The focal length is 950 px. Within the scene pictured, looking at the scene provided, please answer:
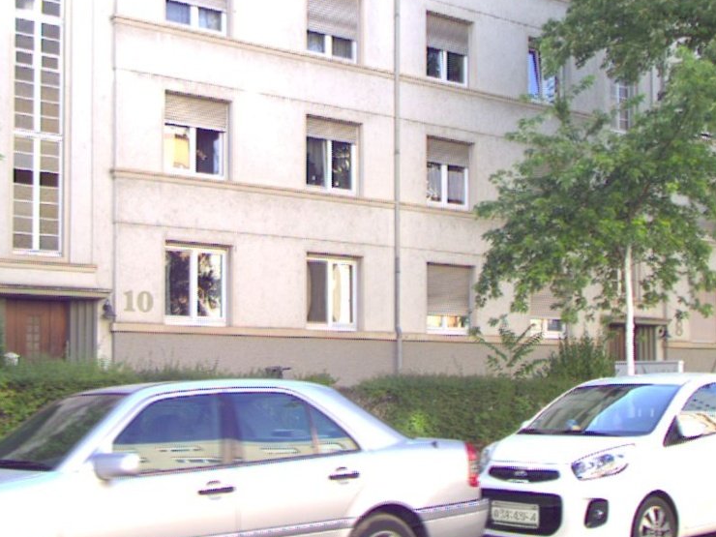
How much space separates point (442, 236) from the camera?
2431cm

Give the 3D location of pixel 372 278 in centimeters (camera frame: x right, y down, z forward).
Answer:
(28, 23, 2285)

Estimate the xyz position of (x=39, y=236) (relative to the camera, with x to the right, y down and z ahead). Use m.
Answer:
(-7.32, -0.73, 21.19)

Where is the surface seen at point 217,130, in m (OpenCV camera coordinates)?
(-3.11, -2.90, 20.84)

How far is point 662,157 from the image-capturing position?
14.8 metres

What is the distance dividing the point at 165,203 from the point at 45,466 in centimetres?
1538

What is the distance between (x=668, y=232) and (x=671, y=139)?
130 cm

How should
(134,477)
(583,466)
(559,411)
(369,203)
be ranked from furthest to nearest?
(369,203)
(559,411)
(583,466)
(134,477)

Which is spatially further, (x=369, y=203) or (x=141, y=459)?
(x=369, y=203)

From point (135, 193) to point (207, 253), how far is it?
2.34 metres

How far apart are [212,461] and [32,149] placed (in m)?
14.8

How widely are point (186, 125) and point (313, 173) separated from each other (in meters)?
3.42

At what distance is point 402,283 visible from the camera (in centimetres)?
2343

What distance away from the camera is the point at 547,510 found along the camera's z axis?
7.41 metres

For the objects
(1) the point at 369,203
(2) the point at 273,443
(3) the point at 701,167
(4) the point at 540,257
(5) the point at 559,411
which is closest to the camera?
(2) the point at 273,443

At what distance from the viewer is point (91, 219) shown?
61.2ft

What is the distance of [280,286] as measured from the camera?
21178 millimetres

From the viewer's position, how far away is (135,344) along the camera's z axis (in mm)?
18854

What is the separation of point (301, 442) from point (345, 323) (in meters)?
16.7

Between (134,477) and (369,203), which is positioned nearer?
(134,477)

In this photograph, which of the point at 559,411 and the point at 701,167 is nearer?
the point at 559,411

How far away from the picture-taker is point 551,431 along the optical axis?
7.82 m

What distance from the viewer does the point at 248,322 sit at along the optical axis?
67.5 ft
